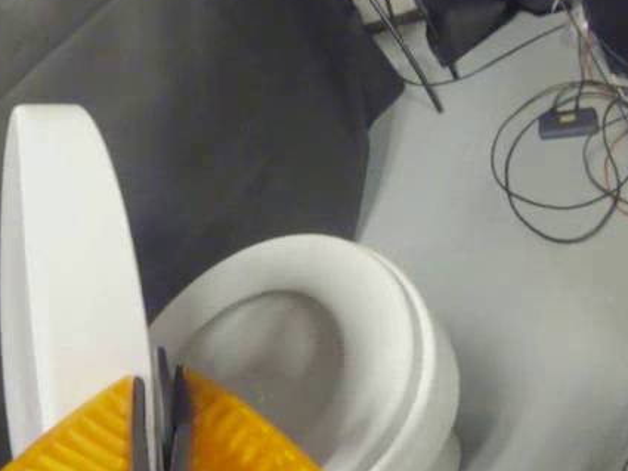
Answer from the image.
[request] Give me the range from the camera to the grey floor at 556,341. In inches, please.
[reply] Approx. 25.6 in
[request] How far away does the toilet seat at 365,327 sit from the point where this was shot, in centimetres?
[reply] Approx. 32.7 cm
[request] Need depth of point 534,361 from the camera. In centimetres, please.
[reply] Approx. 65.3 cm
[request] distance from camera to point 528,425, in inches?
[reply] Approx. 23.3 in
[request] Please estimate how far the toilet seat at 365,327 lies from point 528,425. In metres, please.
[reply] Approx. 0.456 m
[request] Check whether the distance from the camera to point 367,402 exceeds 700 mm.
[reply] No
